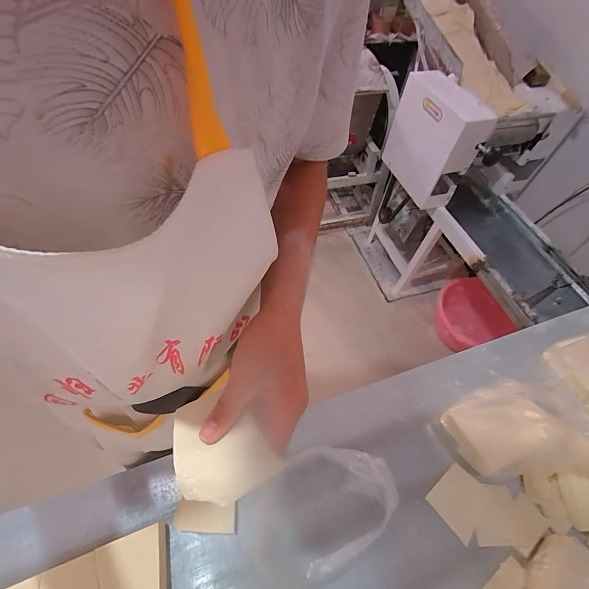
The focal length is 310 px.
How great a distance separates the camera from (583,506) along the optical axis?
0.516 m

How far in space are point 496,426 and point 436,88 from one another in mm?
1168

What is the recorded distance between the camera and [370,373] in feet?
5.266

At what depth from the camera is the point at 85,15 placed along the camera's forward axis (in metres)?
0.125

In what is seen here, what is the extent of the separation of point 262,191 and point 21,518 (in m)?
0.648

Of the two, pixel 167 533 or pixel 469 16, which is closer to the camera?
pixel 167 533

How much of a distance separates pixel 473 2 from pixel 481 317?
4.433 ft

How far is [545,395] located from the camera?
0.475 m

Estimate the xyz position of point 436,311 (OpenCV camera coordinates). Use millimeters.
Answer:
(731, 89, 1587)

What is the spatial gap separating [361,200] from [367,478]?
1878 millimetres

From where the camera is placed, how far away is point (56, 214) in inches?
6.71

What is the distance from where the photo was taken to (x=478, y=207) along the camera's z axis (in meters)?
1.404

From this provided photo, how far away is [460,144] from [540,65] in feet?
1.113

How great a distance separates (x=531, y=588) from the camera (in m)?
0.455

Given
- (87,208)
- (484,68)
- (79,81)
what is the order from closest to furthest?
(79,81) → (87,208) → (484,68)

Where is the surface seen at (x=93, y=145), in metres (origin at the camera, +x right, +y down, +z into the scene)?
(-0.100, -0.075, 0.155)

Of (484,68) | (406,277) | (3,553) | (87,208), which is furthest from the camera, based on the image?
(406,277)

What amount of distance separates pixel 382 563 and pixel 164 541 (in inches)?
13.22

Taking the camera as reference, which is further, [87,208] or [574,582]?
[574,582]

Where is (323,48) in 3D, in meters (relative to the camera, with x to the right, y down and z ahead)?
(0.021, -0.176, 0.221)

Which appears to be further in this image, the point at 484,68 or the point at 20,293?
the point at 484,68

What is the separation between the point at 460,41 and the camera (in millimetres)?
1252

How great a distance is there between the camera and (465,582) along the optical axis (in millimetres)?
468
